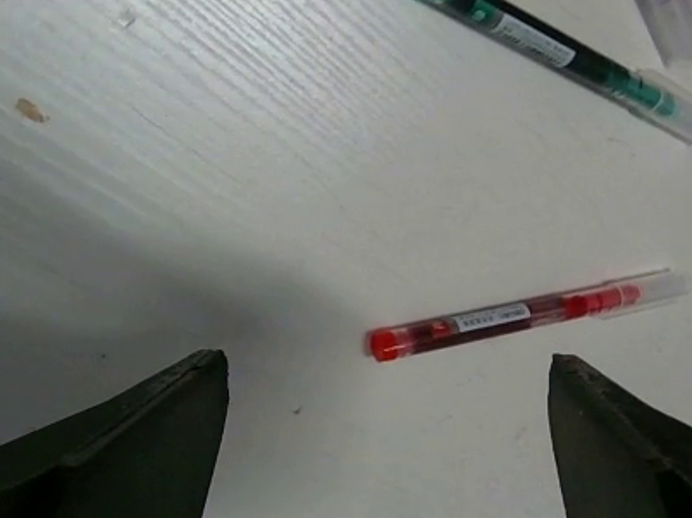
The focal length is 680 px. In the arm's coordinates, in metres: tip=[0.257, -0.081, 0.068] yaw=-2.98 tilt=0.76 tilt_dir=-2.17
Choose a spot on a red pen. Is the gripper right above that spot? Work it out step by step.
Red pen: pixel (625, 295)
Where the gripper would land: (283, 291)
Offset right in the picture ≈ 0.135 m
Offset up in the picture ≈ -0.026 m
Picture right, in the arm's axes = (cos(yaw), sin(yaw)) = (cos(-2.98), sin(-2.98)) = (-0.987, -0.161)
Picture up, in the arm's axes = (-sin(yaw), cos(yaw)) = (0.161, -0.987)
Move = offset right * picture right + offset up * picture up = 0.135 * (-0.987, -0.161) + (-0.026) * (0.161, -0.987) = (-0.137, 0.004) m
Goal = tip + move = (0.257, -0.081) + (-0.137, 0.004) = (0.120, -0.077) m
Distance to move = sqrt((-0.137)^2 + 0.004^2) = 0.137 m
Lined up (within 0.02 m)? 0.137 >= 0.02, so no
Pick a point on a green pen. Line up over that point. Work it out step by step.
Green pen: pixel (649, 95)
Where the gripper would land: (283, 291)
Offset right in the picture ≈ 0.131 m
Offset up in the picture ≈ 0.049 m
Picture right, in the arm's axes = (cos(yaw), sin(yaw)) = (cos(-2.98), sin(-2.98)) = (-0.987, -0.161)
Picture up, in the arm's axes = (-sin(yaw), cos(yaw)) = (0.161, -0.987)
Move = offset right * picture right + offset up * picture up = 0.131 * (-0.987, -0.161) + 0.049 * (0.161, -0.987) = (-0.121, -0.069) m
Goal = tip + move = (0.257, -0.081) + (-0.121, -0.069) = (0.136, -0.150) m
Distance to move = sqrt((-0.121)^2 + (-0.069)^2) = 0.139 m
Lined up before moving (within 0.02 m)? 0.139 >= 0.02, so no
